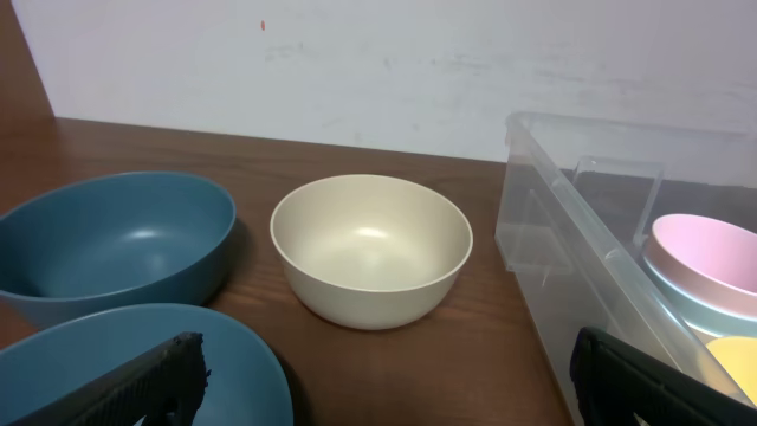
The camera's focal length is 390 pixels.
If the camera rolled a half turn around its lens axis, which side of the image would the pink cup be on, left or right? left
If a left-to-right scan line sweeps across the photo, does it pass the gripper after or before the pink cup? before
